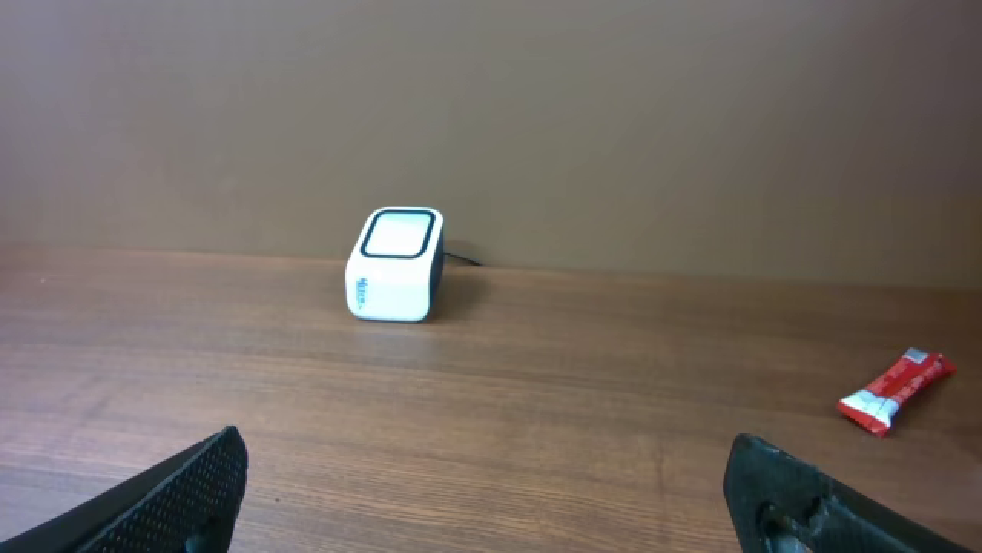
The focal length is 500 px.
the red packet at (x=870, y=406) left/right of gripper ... right
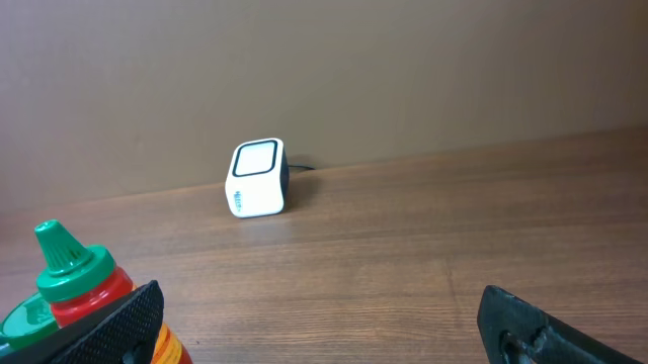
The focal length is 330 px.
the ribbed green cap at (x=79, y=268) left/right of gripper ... left
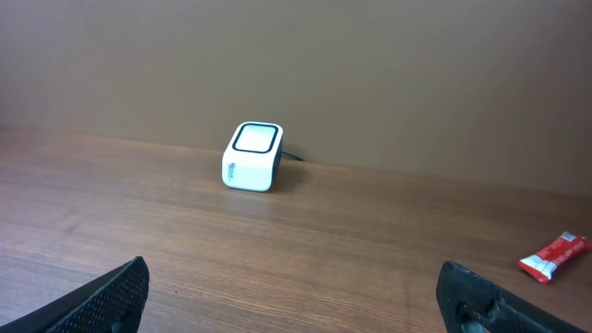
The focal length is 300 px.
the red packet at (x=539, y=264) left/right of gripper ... right
